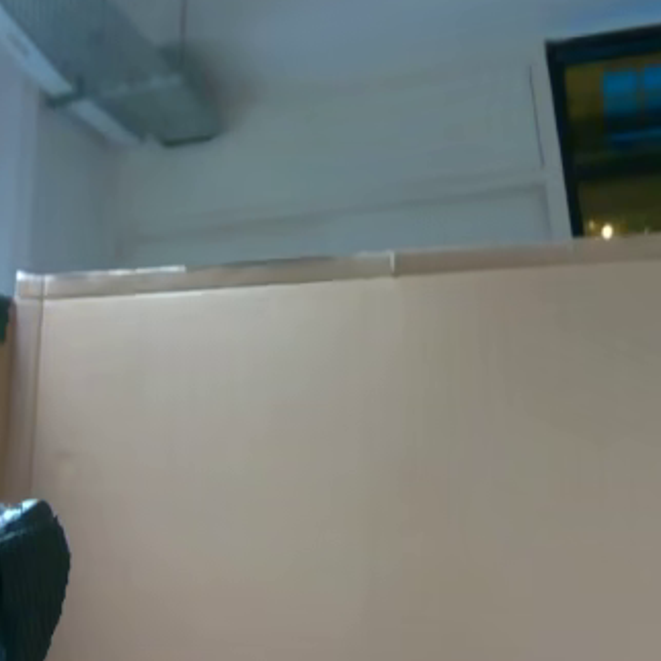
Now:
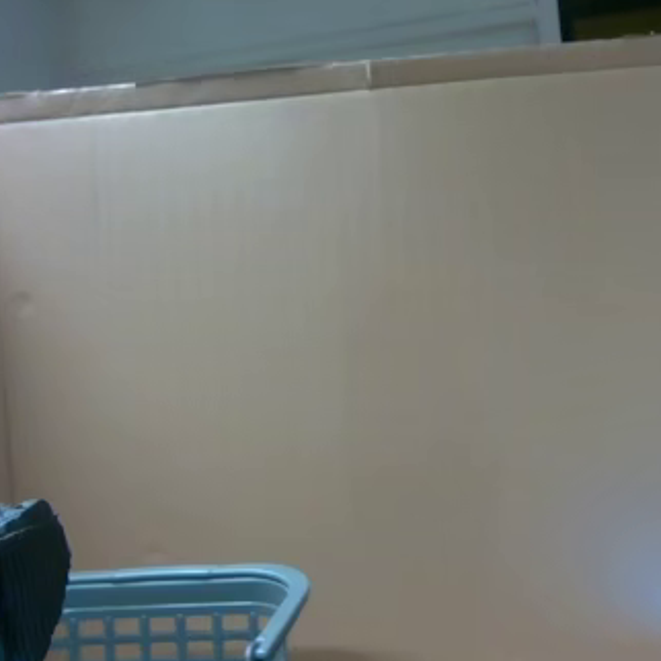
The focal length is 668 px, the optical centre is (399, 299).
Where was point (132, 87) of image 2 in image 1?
[182, 270]
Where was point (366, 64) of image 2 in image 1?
[390, 255]
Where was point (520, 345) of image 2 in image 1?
[534, 518]
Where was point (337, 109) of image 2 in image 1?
[365, 292]
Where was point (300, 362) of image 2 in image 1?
[323, 529]
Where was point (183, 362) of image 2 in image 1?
[211, 526]
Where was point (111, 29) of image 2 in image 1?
[153, 186]
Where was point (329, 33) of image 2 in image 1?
[353, 193]
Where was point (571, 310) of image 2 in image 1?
[583, 484]
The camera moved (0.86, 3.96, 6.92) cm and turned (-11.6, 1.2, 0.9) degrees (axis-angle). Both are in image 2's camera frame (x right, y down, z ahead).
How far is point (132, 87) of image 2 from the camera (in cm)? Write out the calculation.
Same point in image 1: (182, 270)
Lens distortion: small
With the camera's turn undone = (182, 270) rotated by (11.6, -1.2, -0.9) degrees = (158, 134)
Shift in y = 134 - 87 = 47 px
Pixels from centre = 134 - 299 = -165 px
Depth = (focal length * move down - pixels from centre * move ahead) / shift = (668 * 3.96 - (-165) * 6.92) / 47 = (2645.28 - (-1141.8)) / 47 = 3787.08 / 47 = 80.6 cm
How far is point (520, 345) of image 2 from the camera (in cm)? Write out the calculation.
Same point in image 1: (534, 518)
Lens distortion: small
With the camera's turn undone = (534, 518) rotated by (11.6, -1.2, -0.9) degrees = (516, 373)
Shift in y = 373 - 345 = 28 px
Pixels from centre = 373 - 299 = 74 px
Depth = (focal length * move down - pixels from centre * move ahead) / shift = (668 * 3.96 - 74 * 6.92) / 28 = (2645.28 - 512.08) / 28 = 2133.2 / 28 = 76.2 cm
